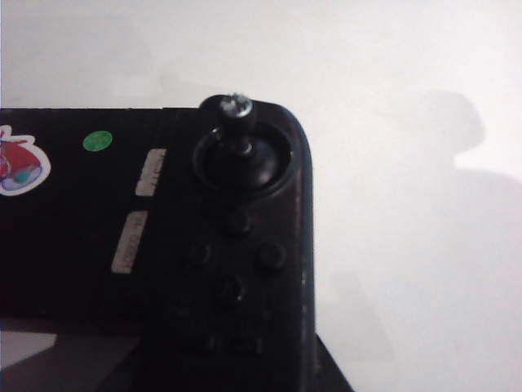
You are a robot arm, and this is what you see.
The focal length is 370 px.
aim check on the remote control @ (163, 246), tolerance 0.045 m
yes

